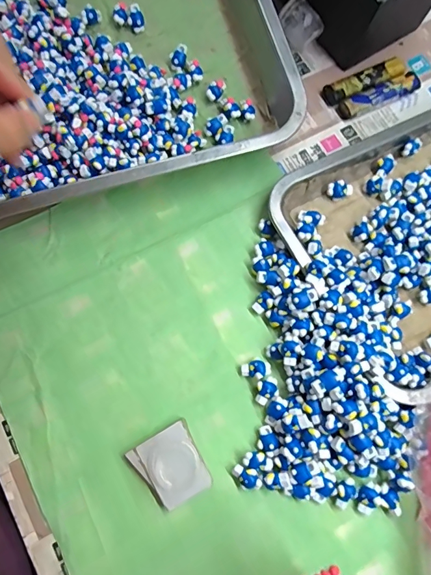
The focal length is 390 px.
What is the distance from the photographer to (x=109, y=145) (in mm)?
333

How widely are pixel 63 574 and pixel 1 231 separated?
272 mm

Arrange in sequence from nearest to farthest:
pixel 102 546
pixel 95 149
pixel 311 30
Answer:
pixel 102 546
pixel 95 149
pixel 311 30

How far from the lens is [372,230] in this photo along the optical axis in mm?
345

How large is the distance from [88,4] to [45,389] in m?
0.35

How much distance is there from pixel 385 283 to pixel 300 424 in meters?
0.13

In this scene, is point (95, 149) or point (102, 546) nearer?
point (102, 546)

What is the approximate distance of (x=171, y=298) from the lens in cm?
32.1

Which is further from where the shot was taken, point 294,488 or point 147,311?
point 147,311

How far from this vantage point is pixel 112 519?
261mm

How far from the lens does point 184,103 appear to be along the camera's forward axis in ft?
1.20

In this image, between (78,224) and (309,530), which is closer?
(309,530)

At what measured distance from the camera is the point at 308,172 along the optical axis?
0.35 metres

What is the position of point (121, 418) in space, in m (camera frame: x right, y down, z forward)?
(-0.073, 0.101, 0.283)

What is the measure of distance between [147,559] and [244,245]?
25.1cm

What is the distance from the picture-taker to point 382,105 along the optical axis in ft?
1.31

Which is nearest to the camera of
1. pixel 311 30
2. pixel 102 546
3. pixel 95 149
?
pixel 102 546

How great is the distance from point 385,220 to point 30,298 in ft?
0.99

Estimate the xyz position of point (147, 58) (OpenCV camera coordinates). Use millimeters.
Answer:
(-69, -217, 386)

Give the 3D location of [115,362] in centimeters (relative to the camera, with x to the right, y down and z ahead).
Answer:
(-8.1, 6.1, 29.9)

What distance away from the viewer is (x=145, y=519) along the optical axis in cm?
26.5

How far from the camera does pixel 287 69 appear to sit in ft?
1.14

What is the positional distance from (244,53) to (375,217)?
0.20m
